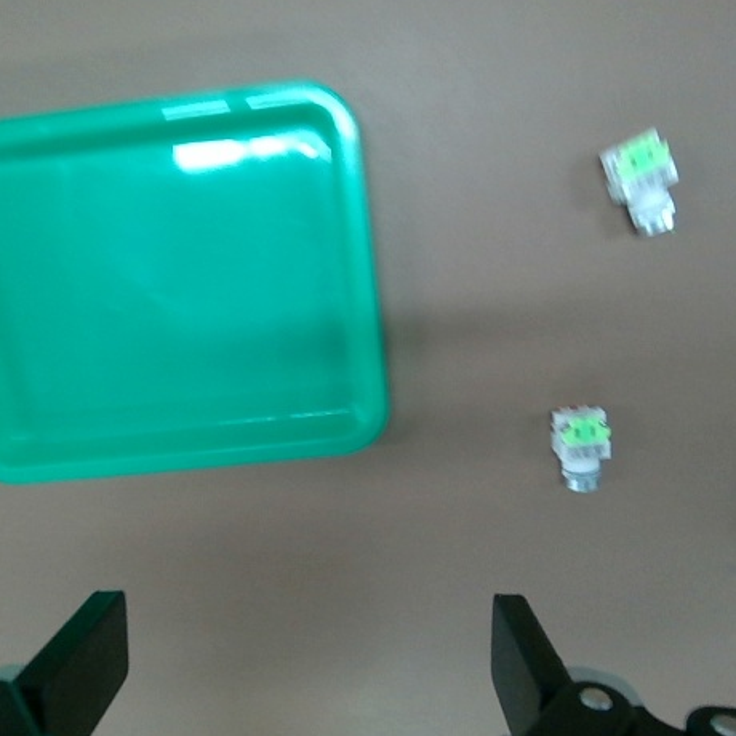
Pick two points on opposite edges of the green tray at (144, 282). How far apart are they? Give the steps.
Physical span ≈ 27.5 cm
Edges: (112, 106), (154, 471)
Span in the image = √((154 − 112)² + (471 − 106)²) = 367 px
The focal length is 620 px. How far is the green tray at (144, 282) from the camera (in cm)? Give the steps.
Depth = focal length × physical span ÷ span in the image = 620 × 27.5 ÷ 367 = 46.5 cm
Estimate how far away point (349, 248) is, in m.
0.453
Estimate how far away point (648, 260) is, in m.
0.458
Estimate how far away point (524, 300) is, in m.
0.469
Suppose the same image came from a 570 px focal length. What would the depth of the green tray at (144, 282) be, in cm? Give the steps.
Depth = focal length × physical span ÷ span in the image = 570 × 27.5 ÷ 367 = 42.7 cm
